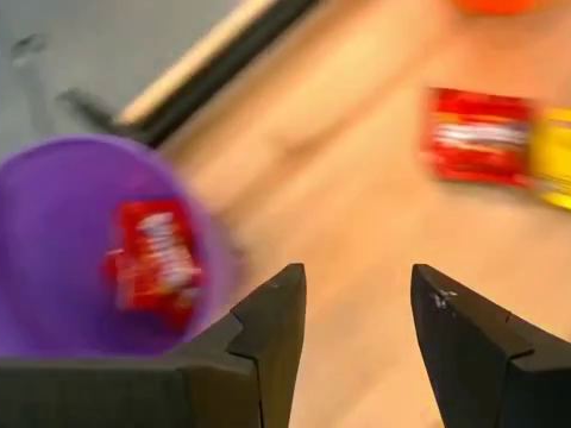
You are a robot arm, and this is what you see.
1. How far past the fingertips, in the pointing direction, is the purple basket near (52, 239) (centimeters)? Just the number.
14.1
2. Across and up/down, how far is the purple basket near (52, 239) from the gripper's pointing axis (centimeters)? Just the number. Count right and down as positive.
(-19.7, 4.7)
